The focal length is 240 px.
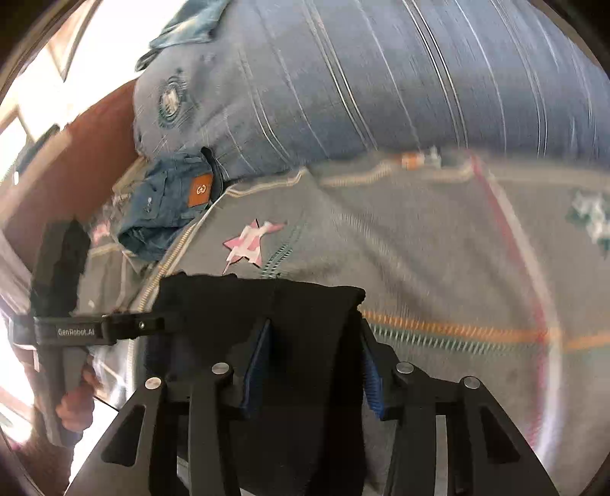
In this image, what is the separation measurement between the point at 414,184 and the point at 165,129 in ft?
1.947

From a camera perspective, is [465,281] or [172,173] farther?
[172,173]

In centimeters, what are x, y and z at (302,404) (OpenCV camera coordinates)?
(-0.4, 6.7, 9.6)

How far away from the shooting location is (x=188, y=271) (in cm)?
31.3

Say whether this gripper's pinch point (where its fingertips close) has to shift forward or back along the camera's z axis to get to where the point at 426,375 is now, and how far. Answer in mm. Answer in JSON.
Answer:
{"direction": "back", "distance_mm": 59}

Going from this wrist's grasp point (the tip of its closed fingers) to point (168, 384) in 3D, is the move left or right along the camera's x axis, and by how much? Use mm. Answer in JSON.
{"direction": "left", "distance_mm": 54}

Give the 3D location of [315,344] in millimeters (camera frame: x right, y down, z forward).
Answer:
(2, 40, 109)

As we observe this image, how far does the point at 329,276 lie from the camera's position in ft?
0.655

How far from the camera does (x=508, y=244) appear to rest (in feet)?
0.468

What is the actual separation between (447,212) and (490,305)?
0.322 ft

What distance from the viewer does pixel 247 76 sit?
319 mm

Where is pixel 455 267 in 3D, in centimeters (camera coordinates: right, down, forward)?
(11.0, 0.3, 15.6)

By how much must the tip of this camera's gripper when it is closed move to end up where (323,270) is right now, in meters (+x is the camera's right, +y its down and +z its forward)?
(0.010, -0.030, 0.078)

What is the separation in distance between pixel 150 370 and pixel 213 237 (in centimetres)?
22.7

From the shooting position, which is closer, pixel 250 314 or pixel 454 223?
pixel 250 314

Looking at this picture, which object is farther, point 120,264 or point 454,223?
point 120,264

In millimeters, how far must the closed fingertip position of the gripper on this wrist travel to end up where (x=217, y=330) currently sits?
67

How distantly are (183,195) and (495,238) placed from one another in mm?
549

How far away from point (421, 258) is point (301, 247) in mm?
120

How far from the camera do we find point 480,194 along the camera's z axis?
184 mm

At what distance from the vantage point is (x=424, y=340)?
137 millimetres

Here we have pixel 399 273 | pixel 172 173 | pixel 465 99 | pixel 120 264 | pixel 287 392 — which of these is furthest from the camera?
pixel 172 173

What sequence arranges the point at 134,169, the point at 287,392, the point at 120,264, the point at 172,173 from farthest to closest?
the point at 134,169 → the point at 172,173 → the point at 120,264 → the point at 287,392

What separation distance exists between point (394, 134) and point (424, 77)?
113 millimetres

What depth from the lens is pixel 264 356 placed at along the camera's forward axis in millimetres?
99

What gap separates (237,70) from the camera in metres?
0.315

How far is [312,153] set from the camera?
0.383 m
